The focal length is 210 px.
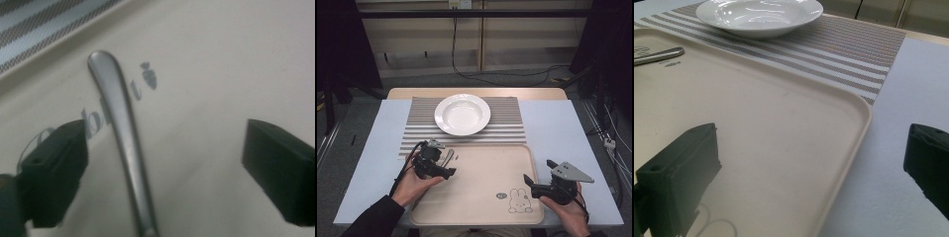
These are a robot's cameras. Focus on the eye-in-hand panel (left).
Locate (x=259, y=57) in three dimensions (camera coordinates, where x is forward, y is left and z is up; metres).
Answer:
(0.157, -0.073, 0.044)

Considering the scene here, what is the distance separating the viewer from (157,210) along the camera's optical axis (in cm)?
11.4

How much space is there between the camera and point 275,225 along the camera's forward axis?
12.2cm

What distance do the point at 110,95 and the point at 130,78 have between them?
0.017 meters

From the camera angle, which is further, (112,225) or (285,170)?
(112,225)

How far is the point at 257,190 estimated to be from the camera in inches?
4.97

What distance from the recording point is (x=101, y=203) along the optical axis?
0.111 metres

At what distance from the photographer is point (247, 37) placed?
0.162 m

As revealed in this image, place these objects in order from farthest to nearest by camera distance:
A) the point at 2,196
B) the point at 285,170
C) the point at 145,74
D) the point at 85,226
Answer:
the point at 145,74 → the point at 85,226 → the point at 285,170 → the point at 2,196

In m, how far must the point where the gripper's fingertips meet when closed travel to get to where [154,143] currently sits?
0.014

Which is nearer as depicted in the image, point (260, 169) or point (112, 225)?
point (260, 169)

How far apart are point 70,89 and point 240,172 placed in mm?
113

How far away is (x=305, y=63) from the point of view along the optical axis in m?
0.162

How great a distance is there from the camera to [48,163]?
0.063 m

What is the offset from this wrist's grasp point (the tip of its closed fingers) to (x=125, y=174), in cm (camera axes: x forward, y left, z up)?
(0.3, 2.1, -2.3)

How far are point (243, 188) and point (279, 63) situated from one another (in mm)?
94

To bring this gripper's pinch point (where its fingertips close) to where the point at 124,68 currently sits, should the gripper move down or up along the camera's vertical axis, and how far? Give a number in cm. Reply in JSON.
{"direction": "up", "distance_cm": 4.0}

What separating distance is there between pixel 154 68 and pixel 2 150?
0.101 metres

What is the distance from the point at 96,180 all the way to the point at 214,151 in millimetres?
70

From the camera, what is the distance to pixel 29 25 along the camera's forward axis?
0.141 m

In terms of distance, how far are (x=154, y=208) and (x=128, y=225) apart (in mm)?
16

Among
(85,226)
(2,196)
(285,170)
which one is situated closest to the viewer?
(2,196)

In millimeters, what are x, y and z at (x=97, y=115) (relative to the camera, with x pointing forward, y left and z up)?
(125, 36, 2)

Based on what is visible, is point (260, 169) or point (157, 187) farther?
point (157, 187)

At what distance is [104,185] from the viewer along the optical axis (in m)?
0.114

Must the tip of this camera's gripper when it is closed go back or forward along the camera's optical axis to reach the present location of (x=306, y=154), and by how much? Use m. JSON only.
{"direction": "back", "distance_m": 0.045}

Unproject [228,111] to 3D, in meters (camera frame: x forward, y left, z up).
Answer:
(0.140, -0.045, 0.005)
